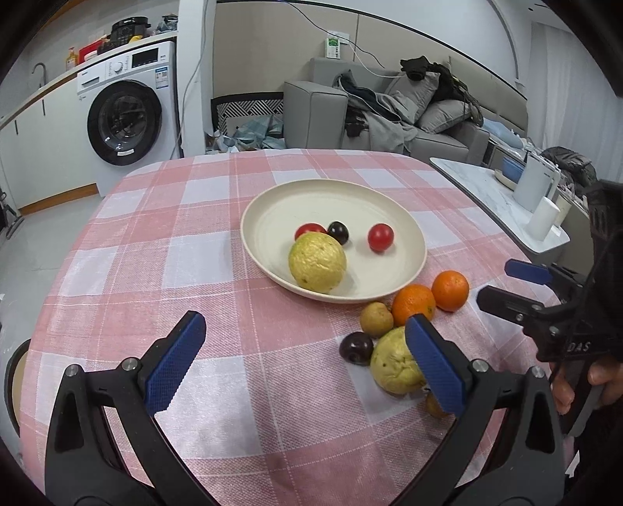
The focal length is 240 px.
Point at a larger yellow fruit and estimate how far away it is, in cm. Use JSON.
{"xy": [316, 259], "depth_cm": 17.8}
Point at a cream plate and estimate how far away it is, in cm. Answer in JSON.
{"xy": [271, 220], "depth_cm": 27.4}
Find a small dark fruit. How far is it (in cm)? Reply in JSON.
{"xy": [355, 346], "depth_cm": 15.3}
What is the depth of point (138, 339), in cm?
15.2
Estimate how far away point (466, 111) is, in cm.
115.2
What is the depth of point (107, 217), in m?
0.266
